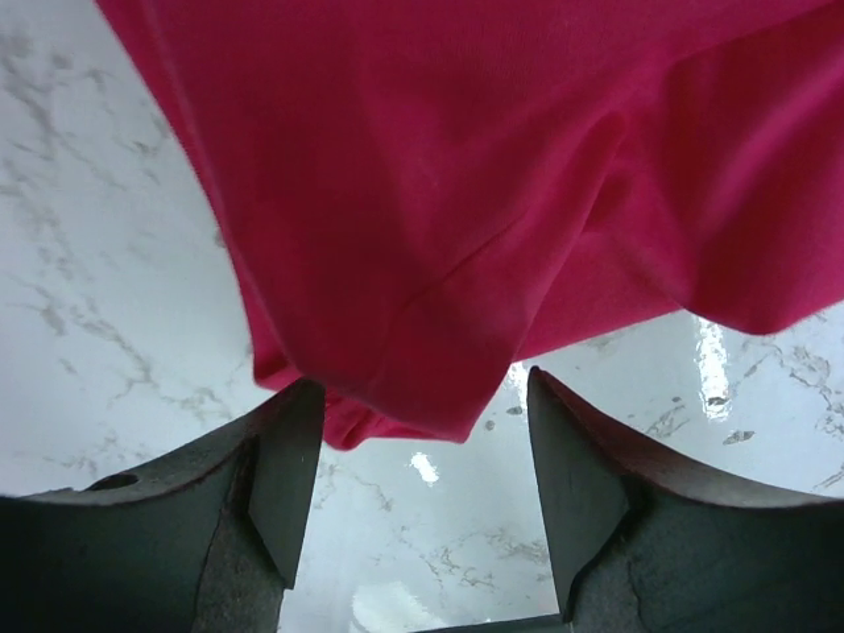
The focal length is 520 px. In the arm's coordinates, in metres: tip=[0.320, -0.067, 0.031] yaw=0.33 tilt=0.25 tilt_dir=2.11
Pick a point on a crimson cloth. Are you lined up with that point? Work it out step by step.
Crimson cloth: pixel (455, 187)
Spot straight below the gripper: (423, 382)
Error right in the image: about 0.008 m
Error up in the image: about 0.057 m
Image right, in the arm's axes = (cos(yaw), sin(yaw)) = (cos(0.33), sin(0.33)) = (0.946, 0.324)
Image up, in the arm's axes = (-sin(yaw), cos(yaw)) = (-0.324, 0.946)
Move = error right * image right + error up * image up = 0.008 * (0.946, 0.324) + 0.057 * (-0.324, 0.946) = (-0.011, 0.057) m
Target = tip + move = (0.320, -0.067) + (-0.011, 0.057) = (0.309, -0.010) m
Distance to move = sqrt((-0.011)^2 + 0.057^2) = 0.058 m
Lined up (within 0.02 m)? 0.058 >= 0.02, so no
